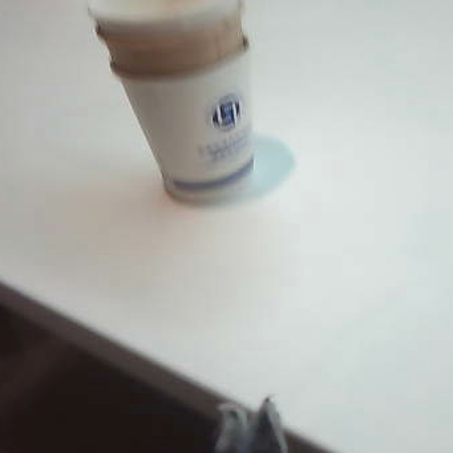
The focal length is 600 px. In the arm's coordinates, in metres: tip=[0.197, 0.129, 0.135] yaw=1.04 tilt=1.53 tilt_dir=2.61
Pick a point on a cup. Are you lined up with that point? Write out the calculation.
Cup: pixel (169, 27)
Where the gripper would land if it went straight down: below the picture
Offset right in the picture ≈ -0.060 m
Offset up in the picture ≈ 0.208 m
Picture right, in the arm's axes = (cos(yaw), sin(yaw)) = (cos(1.04), sin(1.04)) = (0.506, 0.862)
Picture up, in the arm's axes = (-sin(yaw), cos(yaw)) = (-0.862, 0.506)
Move = offset right * picture right + offset up * picture up = -0.060 * (0.506, 0.862) + 0.208 * (-0.862, 0.506) = (-0.210, 0.054) m
New position = tip + move = (0.197, 0.129) + (-0.210, 0.054) = (-0.013, 0.183) m
Length of the move = sqrt((-0.210)^2 + 0.054^2) = 0.217 m
Lined up (within 0.02 m)? 0.217 >= 0.02, so no
